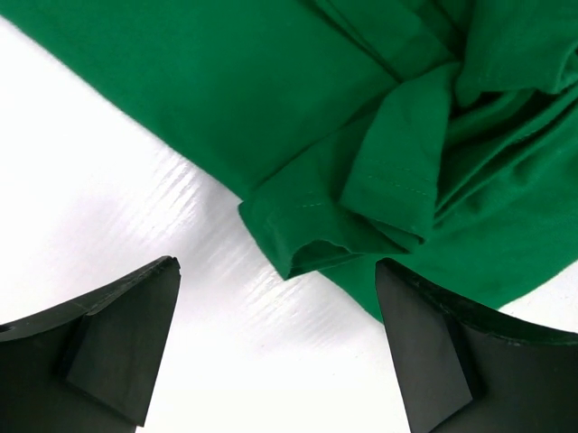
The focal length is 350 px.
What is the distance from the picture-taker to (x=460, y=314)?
83 millimetres

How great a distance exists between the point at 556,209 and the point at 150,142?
0.18 metres

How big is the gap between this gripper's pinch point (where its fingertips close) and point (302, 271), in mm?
12

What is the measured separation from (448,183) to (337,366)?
0.451 ft

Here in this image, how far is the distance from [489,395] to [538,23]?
0.343 feet

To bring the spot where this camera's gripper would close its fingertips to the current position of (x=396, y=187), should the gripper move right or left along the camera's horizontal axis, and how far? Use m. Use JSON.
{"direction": "right", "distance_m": 0.043}

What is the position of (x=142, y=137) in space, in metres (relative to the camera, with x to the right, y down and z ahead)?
(-0.068, -0.038, 0.160)

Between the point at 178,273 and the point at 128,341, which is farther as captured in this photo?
the point at 178,273

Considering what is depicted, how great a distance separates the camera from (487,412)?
0.225ft

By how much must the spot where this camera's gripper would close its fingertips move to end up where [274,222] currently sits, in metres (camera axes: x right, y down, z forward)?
(-0.001, -0.016, -0.007)

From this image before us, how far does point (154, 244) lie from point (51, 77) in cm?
8.6

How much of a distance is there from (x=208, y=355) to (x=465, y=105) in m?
0.19

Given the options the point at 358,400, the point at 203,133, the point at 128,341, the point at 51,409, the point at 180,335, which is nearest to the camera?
the point at 51,409

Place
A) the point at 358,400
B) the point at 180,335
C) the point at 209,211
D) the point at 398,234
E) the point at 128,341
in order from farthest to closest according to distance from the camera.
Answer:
1. the point at 358,400
2. the point at 180,335
3. the point at 209,211
4. the point at 398,234
5. the point at 128,341

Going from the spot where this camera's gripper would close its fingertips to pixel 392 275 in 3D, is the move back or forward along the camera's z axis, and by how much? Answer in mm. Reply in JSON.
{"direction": "back", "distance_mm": 23}

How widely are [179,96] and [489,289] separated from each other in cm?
16.8

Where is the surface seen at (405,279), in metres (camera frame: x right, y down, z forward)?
(0.037, 0.018, 0.113)

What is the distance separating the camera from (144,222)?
0.579 feet

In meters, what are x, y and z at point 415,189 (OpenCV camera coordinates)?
(0.044, -0.011, 0.124)

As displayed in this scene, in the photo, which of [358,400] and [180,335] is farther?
[358,400]

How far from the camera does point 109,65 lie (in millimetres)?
142

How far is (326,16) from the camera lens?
13.6cm

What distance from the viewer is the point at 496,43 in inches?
4.37

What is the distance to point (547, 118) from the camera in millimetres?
123

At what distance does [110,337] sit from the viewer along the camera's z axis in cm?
9.2

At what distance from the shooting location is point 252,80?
0.476ft
